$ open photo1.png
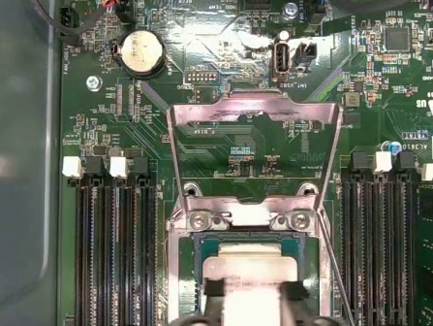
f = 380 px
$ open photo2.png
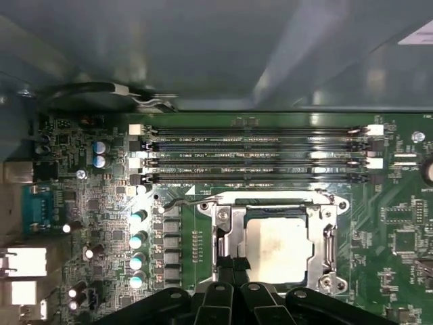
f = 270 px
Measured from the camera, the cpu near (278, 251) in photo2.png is 6.9 in away.
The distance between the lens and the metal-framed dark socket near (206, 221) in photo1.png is 7.0 in.
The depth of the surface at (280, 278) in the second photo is 7.0 in.
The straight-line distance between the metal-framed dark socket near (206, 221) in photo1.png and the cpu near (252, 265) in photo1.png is 1.1 in.
